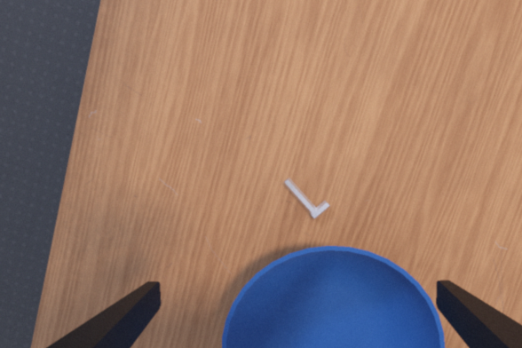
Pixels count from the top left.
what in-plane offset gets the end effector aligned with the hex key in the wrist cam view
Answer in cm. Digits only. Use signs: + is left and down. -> [-0.7, -1.4]
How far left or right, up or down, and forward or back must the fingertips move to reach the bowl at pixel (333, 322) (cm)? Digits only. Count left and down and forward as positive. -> [-2.9, +8.1, +12.0]
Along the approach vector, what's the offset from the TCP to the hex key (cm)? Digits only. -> 11.7
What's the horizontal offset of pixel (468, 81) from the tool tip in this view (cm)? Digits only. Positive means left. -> -12.1
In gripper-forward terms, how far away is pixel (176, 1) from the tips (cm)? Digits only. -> 11.9
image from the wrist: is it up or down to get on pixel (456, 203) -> up
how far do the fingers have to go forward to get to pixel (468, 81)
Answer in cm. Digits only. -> 12.0
